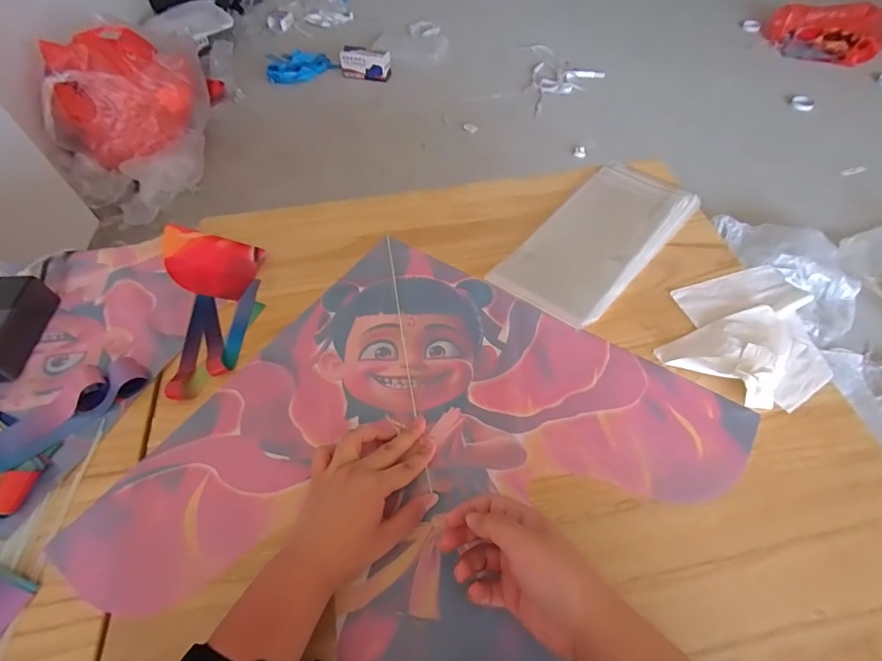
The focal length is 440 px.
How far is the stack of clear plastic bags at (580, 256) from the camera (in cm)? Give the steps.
Edge pixels: (533, 305), (659, 180)
Physical size ≈ 25.9 cm
Apparent size = √((659 - 533)² + (305 - 180)²) = 177 px
Distance = focal length · physical size / apparent size = 440 · 25.9 / 177 = 64.4 cm
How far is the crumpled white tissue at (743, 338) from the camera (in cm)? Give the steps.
Edge pixels: (654, 354), (822, 355)
Physical size ≈ 20.8 cm
Apparent size = √((822 - 654)² + (355 - 354)²) = 168 px
Distance = focal length · physical size / apparent size = 440 · 20.8 / 168 = 54.5 cm
